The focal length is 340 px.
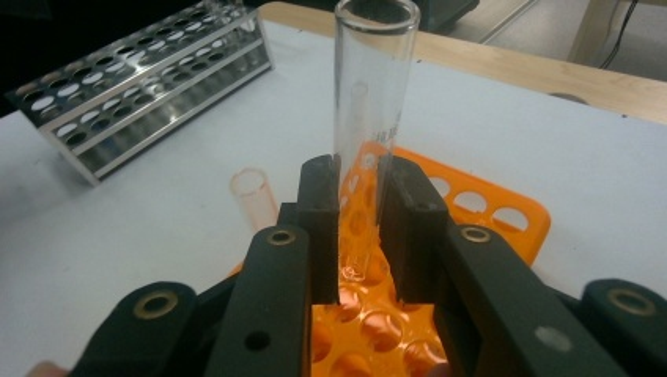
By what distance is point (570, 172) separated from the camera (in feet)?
0.842

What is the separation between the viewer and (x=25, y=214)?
0.317m

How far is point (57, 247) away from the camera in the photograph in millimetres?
285

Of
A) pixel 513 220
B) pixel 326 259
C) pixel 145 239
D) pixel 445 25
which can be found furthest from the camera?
pixel 445 25

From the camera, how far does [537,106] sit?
312 mm

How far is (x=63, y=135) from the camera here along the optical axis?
29.3 centimetres

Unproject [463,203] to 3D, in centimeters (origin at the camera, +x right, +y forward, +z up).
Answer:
(7.8, 20.3, -0.9)

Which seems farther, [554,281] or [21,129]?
[21,129]

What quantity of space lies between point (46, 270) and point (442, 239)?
322mm

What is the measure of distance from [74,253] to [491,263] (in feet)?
1.060

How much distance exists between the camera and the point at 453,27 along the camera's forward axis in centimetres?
187.0

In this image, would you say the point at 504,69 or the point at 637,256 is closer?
the point at 637,256

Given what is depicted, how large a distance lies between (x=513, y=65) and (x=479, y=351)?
0.419 metres

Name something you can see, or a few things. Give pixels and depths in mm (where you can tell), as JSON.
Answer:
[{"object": "orange rack", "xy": [486, 212], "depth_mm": 189}, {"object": "clear glass test tube", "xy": [370, 110]}, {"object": "metal rack", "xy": [148, 87], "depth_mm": 337}]

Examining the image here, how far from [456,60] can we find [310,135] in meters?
0.225

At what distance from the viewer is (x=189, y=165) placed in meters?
0.329

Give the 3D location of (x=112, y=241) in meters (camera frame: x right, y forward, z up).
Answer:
(-0.182, 0.280, -0.044)

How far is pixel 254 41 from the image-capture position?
394 mm
